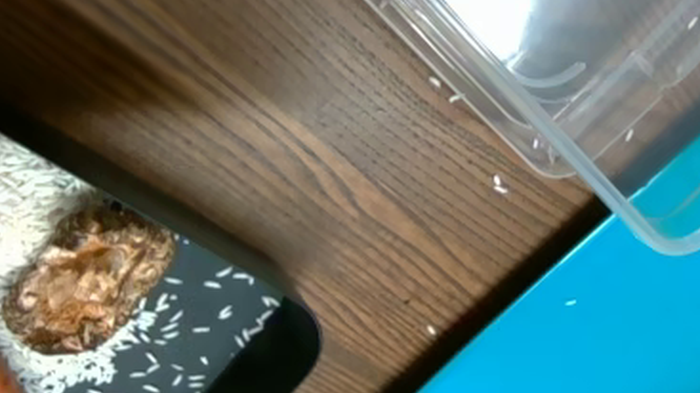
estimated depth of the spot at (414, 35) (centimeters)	24.7
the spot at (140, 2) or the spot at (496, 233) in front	spot at (140, 2)
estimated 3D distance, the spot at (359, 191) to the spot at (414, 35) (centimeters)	6.9
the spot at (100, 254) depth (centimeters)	23.2
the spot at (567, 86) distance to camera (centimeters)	26.6
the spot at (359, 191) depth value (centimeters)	26.9
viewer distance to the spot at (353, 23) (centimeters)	24.1
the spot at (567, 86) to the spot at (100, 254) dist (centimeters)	19.9
